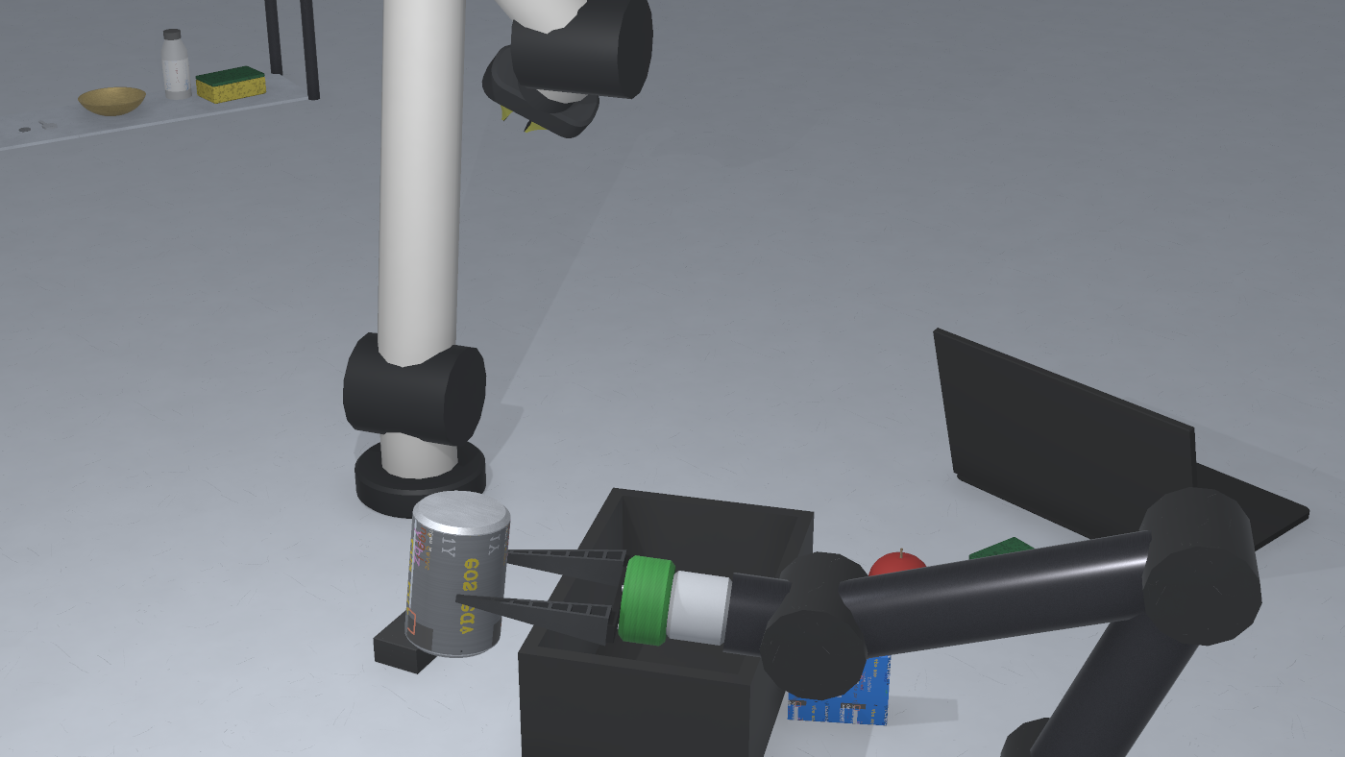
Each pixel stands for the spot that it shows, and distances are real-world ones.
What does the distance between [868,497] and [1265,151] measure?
1431 mm

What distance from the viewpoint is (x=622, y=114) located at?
3.365 meters

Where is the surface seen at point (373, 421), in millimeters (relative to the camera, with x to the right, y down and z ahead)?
(-320, 46, 2037)

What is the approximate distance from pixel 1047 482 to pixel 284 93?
6.297 feet

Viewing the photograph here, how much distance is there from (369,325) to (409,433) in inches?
20.48

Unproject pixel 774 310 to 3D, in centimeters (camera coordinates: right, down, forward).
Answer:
(13.8, -9.1, 257.1)

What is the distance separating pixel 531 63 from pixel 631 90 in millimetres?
108

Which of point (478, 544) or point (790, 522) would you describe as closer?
point (478, 544)

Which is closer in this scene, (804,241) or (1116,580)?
(1116,580)

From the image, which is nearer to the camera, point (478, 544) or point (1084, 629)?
point (478, 544)

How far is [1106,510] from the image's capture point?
77.55 inches

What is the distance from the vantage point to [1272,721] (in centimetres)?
172.1

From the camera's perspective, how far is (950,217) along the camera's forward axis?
2.898 m

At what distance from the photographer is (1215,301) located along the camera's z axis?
2604mm

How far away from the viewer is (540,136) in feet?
10.665

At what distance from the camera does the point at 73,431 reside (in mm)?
2241

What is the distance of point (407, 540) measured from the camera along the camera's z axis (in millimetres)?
2013
